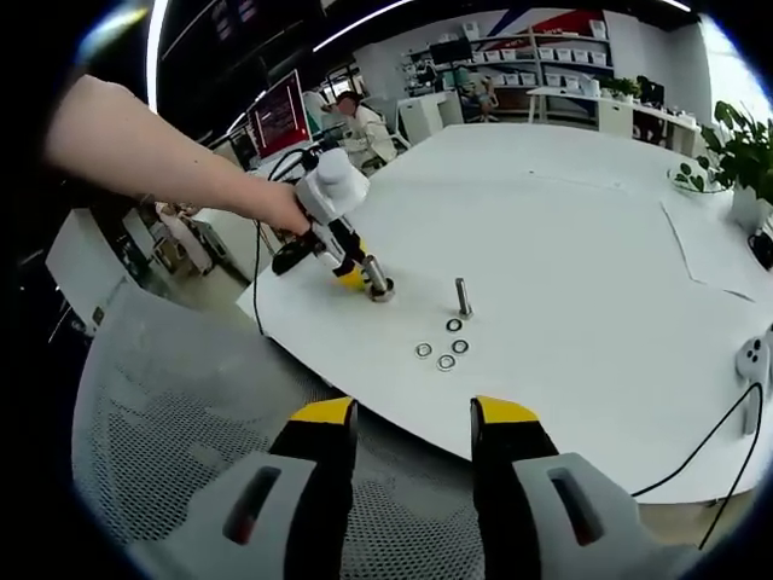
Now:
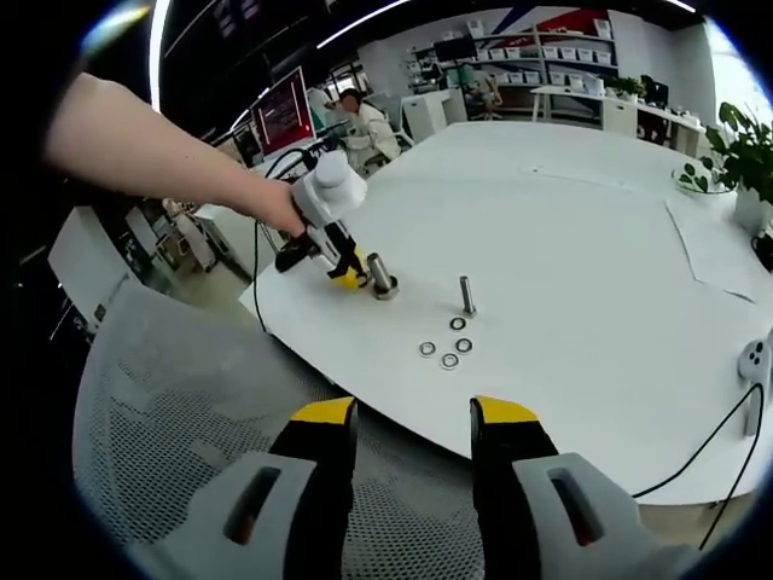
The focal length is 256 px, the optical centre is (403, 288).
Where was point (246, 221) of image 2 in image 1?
[245, 224]
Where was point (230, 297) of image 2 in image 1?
[227, 300]
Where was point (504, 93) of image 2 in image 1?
[500, 95]
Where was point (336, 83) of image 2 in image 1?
[332, 86]
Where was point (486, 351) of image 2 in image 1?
[482, 352]
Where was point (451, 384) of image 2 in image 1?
[447, 385]
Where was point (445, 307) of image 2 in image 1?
[441, 309]
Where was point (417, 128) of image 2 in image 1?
[413, 131]
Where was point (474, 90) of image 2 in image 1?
[469, 92]
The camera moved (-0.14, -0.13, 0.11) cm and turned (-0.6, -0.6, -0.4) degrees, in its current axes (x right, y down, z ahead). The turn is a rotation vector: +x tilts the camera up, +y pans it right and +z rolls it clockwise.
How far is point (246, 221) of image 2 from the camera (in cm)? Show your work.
Same point in image 1: (245, 224)
Lens distortion: too large to triangulate
Depth by eye ≈ 176.1 cm
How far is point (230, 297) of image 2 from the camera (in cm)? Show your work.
Same point in image 1: (227, 300)
Lens distortion: too large to triangulate
Depth by eye ≈ 214.5 cm
